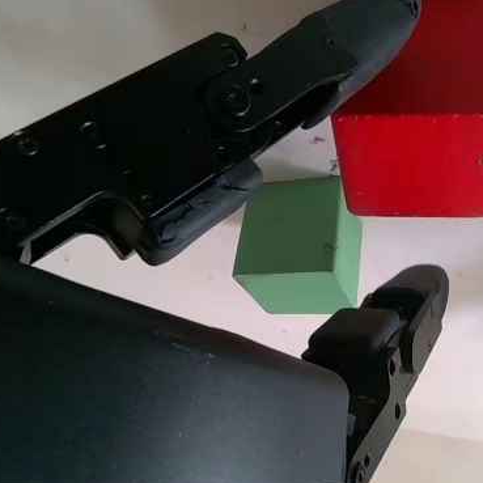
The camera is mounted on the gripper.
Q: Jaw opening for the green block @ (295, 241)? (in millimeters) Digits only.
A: 60
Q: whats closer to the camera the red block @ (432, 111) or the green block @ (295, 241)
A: red block
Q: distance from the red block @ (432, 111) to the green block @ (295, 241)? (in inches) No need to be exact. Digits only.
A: 4
